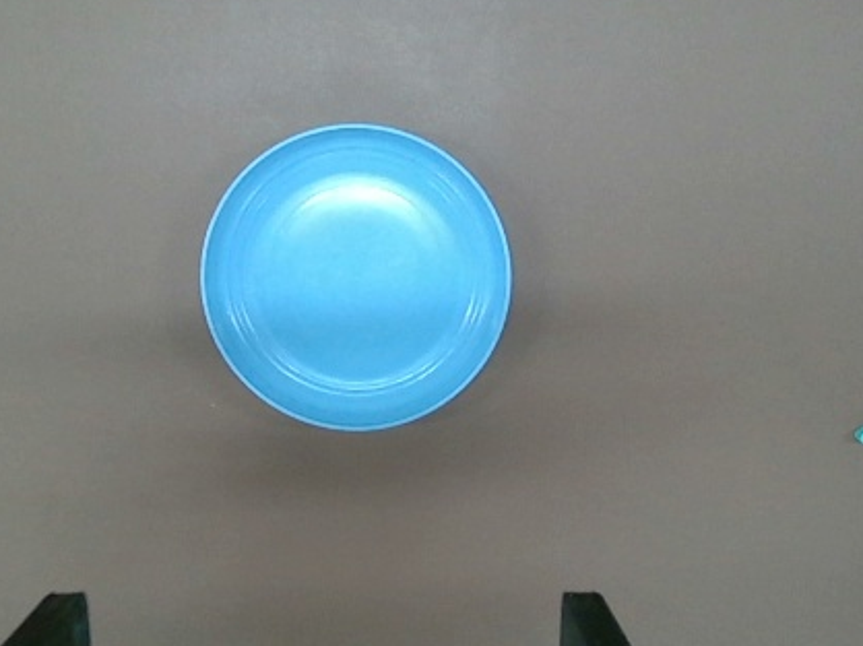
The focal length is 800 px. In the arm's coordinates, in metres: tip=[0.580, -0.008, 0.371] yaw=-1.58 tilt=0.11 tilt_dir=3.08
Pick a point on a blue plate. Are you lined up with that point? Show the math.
Blue plate: at (356, 256)
Where the gripper would land: (365, 290)
Gap right in the image: about -0.006 m
Gap up in the image: about 0.023 m
Image right, in the arm's axes = (cos(yaw), sin(yaw)) = (cos(-1.58), sin(-1.58)) = (-0.009, -1.000)
Image up, in the arm's axes = (-sin(yaw), cos(yaw)) = (1.000, -0.009)
Move = gap right * image right + gap up * image up = -0.006 * (-0.009, -1.000) + 0.023 * (1.000, -0.009) = (0.023, 0.006) m
Goal = tip + move = (0.580, -0.008) + (0.023, 0.006) = (0.603, -0.002) m
Distance to move = sqrt(0.023^2 + 0.006^2) = 0.024 m
Lined up (within 0.02 m)? 0.024 >= 0.02, so no
